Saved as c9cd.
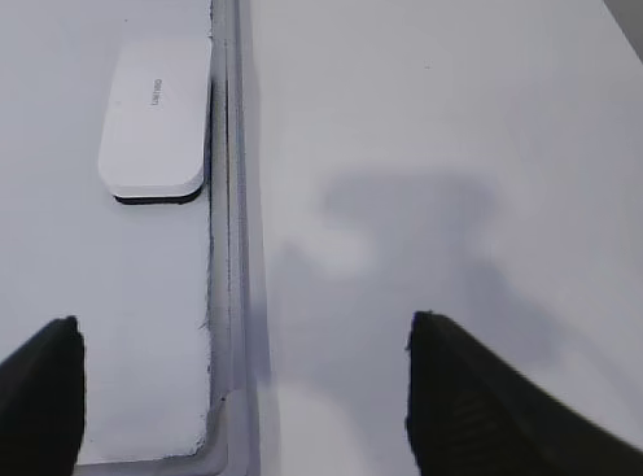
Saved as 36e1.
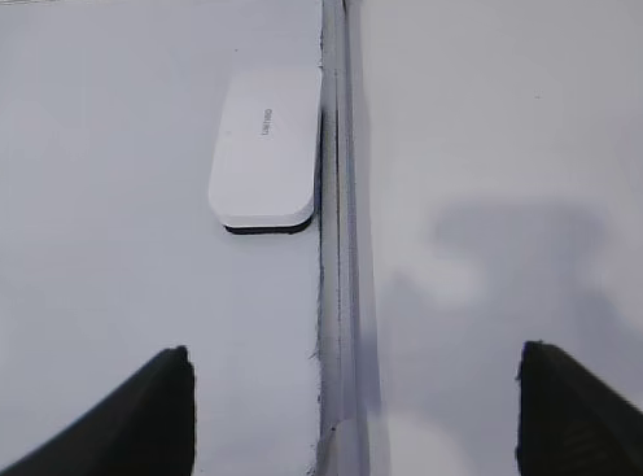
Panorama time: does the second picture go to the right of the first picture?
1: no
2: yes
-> 1
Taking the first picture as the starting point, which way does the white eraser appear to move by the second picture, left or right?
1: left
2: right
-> 2
